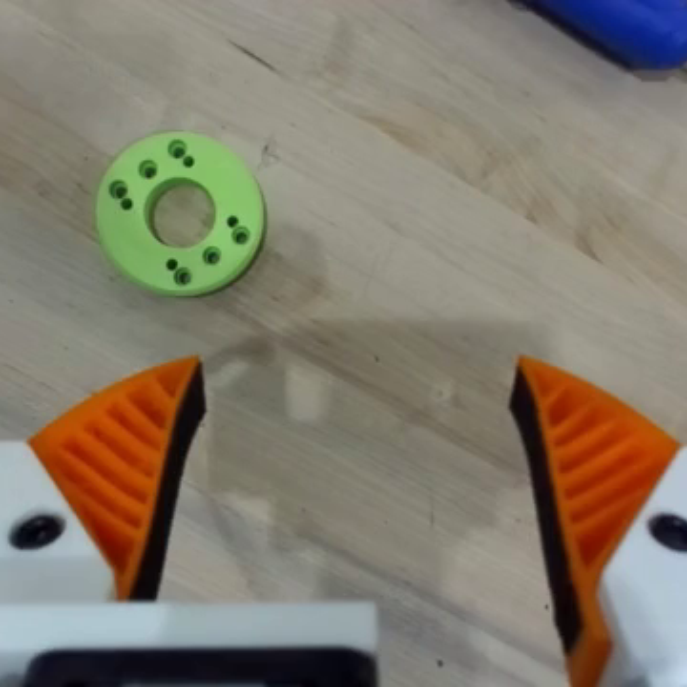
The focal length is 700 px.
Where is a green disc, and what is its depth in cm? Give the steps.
Position in the image: (172, 159)
Endpoints: (96, 213), (264, 213)
Span in pixels = 264 − 96 = 168 px
Physical span ≈ 8.8 cm
Depth = focal length × physical span ÷ span in pixels = 700 × 8.8 ÷ 168 = 36.7 cm
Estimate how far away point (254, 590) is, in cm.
39.5
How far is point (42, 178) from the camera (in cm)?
38.4
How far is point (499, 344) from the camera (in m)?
0.41
